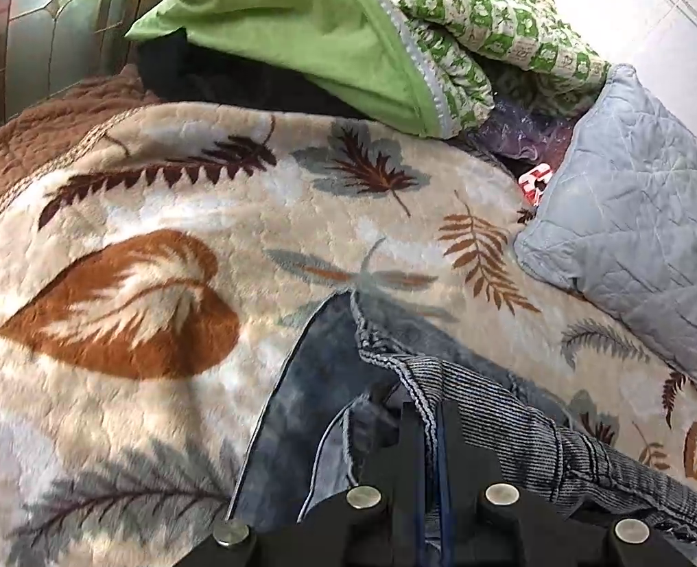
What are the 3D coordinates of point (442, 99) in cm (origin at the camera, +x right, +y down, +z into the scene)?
(10.5, -22.1, 46.1)

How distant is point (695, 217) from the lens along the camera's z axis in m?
0.481

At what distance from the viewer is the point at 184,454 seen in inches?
8.23

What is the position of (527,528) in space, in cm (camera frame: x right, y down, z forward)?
(3.1, 4.4, 6.1)

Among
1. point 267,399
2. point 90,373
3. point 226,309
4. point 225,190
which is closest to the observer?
point 90,373

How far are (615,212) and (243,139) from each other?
1.505ft

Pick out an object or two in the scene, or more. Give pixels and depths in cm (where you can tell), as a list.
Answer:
- grey quilt (665, 259): 46.2 cm
- leaf-print blanket (102, 314): 23.2 cm
- jeans (493, 437)

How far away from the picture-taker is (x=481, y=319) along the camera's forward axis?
0.400 meters

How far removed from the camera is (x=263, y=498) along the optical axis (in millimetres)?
209

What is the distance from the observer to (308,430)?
0.239 m

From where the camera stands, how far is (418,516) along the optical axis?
7.3cm

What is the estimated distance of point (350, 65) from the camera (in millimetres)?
413

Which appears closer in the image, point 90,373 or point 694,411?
point 90,373

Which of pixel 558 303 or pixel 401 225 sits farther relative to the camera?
pixel 558 303

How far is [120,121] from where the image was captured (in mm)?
316

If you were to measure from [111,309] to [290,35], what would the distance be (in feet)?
1.088

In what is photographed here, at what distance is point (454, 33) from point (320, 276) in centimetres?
36.2

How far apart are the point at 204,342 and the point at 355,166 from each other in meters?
0.281
